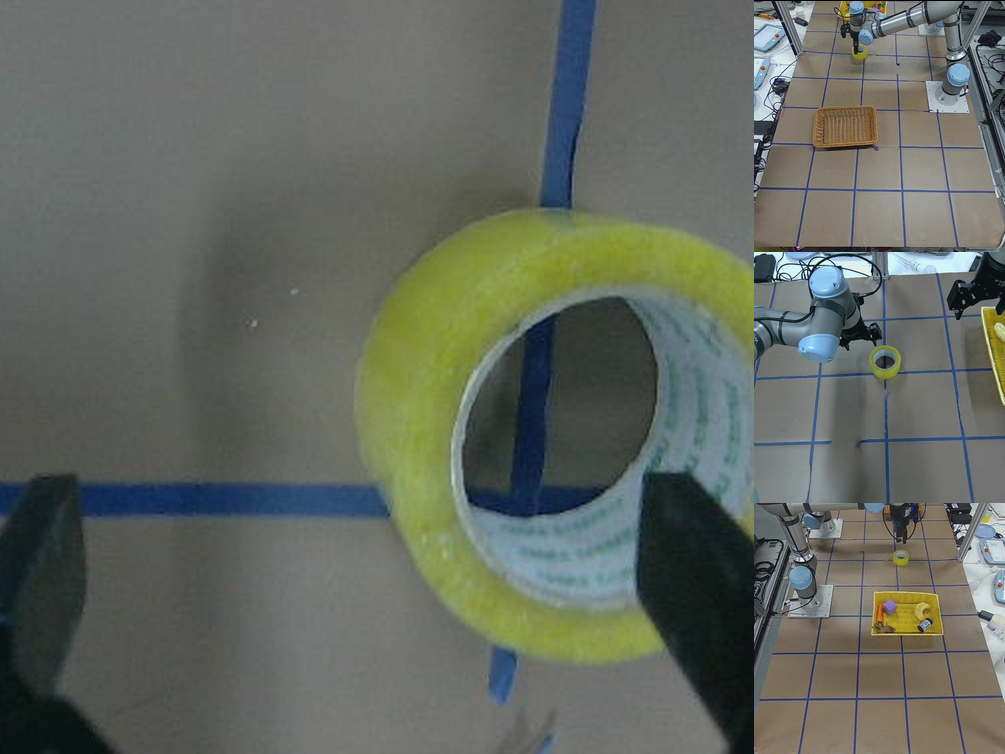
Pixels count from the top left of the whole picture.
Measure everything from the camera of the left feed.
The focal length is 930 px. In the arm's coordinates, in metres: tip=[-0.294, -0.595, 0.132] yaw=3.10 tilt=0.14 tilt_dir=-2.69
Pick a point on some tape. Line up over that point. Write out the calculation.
Tape: pixel (587, 434)
Where the gripper would land: (294, 357)
Gap right in the image ~ 0.088 m
Gap up in the image ~ -0.027 m
Image right, in the arm's axes = (cos(yaw), sin(yaw)) = (cos(3.10), sin(3.10)) = (-0.999, 0.042)
Image up, in the arm's axes = (-sin(yaw), cos(yaw)) = (-0.042, -0.999)
Move = gap right * image right + gap up * image up = 0.088 * (-0.999, 0.042) + (-0.027) * (-0.042, -0.999) = (-0.087, 0.031) m
Target = tip + move = (-0.294, -0.595) + (-0.087, 0.031) = (-0.381, -0.564) m
Distance to move = sqrt((-0.087)**2 + 0.031**2) = 0.092 m
Lined up before the move (within 0.02 m)? 0.092 >= 0.02, so no
